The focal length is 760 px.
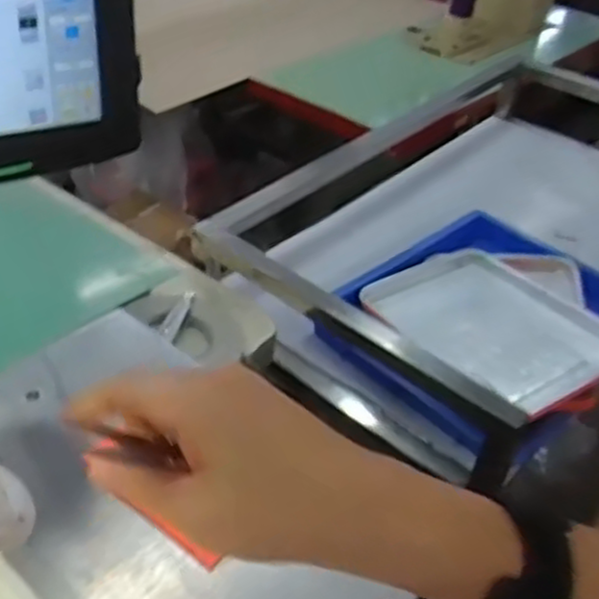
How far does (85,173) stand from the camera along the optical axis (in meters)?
1.291

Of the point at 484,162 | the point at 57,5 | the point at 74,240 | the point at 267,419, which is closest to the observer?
the point at 267,419

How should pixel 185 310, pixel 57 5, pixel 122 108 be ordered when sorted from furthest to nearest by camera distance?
pixel 185 310, pixel 122 108, pixel 57 5

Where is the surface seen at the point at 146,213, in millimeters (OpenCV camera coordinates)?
(-272, -154, 1321)

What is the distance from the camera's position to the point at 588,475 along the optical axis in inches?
42.44

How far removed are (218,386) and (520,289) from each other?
0.667 m

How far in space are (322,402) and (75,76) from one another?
1.635 feet

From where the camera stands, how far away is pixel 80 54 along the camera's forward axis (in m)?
0.437

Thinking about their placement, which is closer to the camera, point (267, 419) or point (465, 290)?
point (267, 419)

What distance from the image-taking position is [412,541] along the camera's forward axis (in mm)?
300

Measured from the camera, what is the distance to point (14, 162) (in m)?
0.441

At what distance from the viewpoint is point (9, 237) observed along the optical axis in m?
0.675

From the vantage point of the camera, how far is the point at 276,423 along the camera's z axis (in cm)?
30.4

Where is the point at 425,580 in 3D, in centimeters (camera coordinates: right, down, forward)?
(4.7, 10.6, 30.6)

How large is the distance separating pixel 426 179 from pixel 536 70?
390mm

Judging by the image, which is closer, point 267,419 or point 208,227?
point 267,419

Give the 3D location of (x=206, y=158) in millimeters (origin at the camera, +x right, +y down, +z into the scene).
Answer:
(-192, -291, 1521)

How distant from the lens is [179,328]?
754mm

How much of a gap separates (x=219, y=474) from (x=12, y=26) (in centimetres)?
28.0

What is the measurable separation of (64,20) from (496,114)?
1.093 m

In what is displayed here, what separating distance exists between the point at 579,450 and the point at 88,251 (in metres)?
0.731

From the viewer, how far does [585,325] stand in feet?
2.784

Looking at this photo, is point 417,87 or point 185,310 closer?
point 185,310
